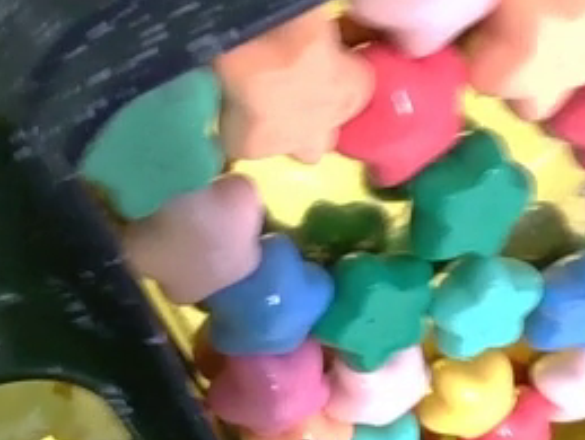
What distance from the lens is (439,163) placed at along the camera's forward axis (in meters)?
0.150

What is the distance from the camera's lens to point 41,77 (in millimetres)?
82

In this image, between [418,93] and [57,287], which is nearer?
[57,287]

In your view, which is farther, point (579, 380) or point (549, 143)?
point (579, 380)

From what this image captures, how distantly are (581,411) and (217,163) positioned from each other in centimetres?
12.5

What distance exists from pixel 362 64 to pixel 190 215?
0.108 ft

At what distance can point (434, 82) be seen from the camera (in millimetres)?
139

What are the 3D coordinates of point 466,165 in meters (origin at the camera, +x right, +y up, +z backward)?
(0.029, 0.009, -0.150)

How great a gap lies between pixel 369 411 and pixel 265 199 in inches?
2.05

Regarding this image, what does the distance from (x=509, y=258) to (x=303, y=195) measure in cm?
4.5

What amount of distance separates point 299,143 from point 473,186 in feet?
0.115

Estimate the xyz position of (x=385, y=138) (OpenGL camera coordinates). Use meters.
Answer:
(0.014, 0.012, -0.139)

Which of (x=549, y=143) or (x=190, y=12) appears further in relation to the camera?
(x=549, y=143)

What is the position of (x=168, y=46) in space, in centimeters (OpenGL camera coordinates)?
(-1.0, 1.4, -7.7)

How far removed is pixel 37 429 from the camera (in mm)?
156

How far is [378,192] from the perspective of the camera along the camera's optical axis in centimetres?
16.2

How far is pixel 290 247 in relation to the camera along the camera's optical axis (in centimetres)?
15.3

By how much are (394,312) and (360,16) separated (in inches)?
2.16

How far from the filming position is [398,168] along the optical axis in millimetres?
144

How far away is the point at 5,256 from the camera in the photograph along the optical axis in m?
0.102

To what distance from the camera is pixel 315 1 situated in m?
0.078

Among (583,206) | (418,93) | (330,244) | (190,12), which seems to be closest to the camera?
(190,12)

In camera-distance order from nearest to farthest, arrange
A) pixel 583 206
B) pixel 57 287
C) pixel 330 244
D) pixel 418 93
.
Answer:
1. pixel 57 287
2. pixel 418 93
3. pixel 330 244
4. pixel 583 206
